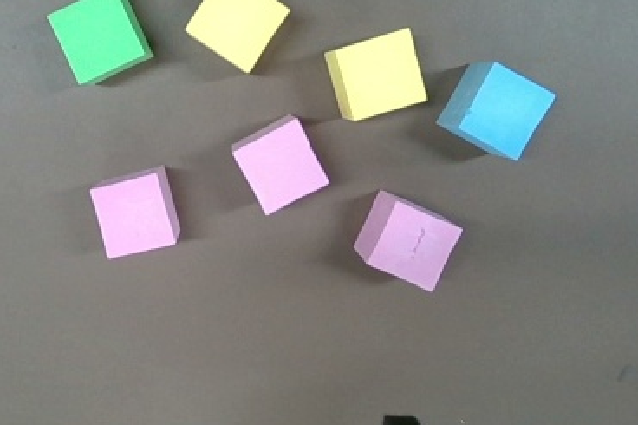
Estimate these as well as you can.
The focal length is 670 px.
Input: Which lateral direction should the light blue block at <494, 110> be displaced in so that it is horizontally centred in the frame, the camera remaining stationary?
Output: left
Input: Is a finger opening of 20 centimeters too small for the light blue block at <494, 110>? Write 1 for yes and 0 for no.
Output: 0
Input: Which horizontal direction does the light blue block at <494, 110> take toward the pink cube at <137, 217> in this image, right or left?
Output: left
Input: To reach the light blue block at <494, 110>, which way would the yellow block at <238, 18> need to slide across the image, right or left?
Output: right
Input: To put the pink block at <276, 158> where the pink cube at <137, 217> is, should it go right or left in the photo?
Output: left
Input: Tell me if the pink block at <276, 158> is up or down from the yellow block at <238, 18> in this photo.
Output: down
